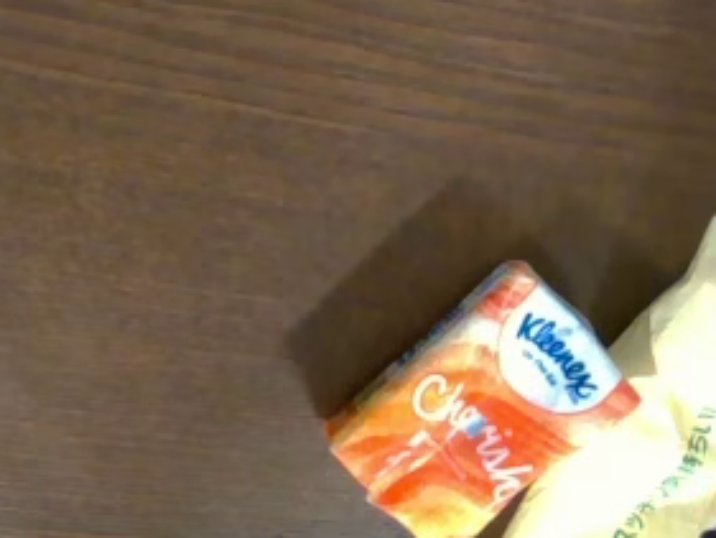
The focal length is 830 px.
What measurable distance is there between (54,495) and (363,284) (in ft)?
0.382

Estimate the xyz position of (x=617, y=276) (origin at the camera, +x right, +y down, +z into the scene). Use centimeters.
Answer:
(7.9, 0.2, 26.1)

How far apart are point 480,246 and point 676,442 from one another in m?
0.081

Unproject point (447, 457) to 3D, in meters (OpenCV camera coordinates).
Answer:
(0.024, 0.052, 0.230)

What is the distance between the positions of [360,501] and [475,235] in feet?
0.298

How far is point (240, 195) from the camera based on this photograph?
241 millimetres

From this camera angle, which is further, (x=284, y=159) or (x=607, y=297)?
(x=607, y=297)

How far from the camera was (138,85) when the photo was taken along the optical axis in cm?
23.2

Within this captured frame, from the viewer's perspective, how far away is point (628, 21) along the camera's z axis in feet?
0.812

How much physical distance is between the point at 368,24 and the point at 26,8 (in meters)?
0.096

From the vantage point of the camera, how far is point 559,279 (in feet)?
0.849

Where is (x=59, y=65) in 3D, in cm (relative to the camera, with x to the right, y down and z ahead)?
(-8.4, -5.7, 22.7)

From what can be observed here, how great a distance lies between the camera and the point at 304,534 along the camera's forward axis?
0.262 metres

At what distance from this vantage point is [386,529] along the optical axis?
10.48 inches

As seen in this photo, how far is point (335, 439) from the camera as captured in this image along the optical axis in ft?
0.761

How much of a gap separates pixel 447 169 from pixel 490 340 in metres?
0.054

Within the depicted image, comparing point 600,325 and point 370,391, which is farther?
point 600,325

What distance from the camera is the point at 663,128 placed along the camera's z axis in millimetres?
255

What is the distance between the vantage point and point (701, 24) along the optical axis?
251 millimetres

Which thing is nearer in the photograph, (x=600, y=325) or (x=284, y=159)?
(x=284, y=159)

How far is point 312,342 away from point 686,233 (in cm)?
11.9
